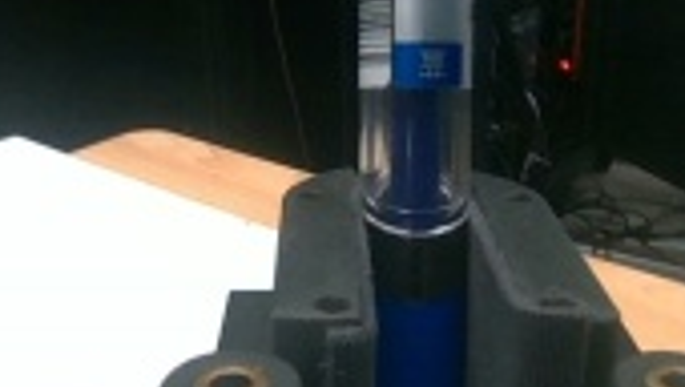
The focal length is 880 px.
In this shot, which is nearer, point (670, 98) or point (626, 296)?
point (626, 296)

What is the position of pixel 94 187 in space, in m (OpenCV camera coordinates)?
(-0.132, -0.003, 0.461)

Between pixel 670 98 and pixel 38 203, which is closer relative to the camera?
pixel 38 203

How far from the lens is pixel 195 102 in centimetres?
138.9

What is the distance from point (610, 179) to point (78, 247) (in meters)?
1.822

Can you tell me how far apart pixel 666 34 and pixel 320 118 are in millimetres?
761

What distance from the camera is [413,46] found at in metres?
0.089

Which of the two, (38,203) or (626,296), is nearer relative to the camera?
(626,296)

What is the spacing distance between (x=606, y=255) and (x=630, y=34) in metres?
0.461

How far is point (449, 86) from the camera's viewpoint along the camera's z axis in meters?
0.090

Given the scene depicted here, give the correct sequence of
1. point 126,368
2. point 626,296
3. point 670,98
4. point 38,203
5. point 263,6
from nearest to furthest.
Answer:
point 126,368 < point 626,296 < point 38,203 < point 263,6 < point 670,98

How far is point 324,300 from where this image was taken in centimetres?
7.7

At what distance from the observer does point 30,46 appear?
3.862 feet

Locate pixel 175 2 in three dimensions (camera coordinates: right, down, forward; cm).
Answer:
(-25.8, -29.5, 134.1)

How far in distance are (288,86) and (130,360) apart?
3.810 feet

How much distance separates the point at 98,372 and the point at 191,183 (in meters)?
0.203

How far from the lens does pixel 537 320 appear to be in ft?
0.240

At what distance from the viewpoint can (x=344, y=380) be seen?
0.241 ft

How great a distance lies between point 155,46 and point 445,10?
1321mm

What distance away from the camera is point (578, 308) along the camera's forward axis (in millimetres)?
74

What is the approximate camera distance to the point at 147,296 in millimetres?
360

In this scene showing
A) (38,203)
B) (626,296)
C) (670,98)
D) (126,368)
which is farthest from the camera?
(670,98)

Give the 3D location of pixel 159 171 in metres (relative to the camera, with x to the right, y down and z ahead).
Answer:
(-0.109, -0.013, 0.519)
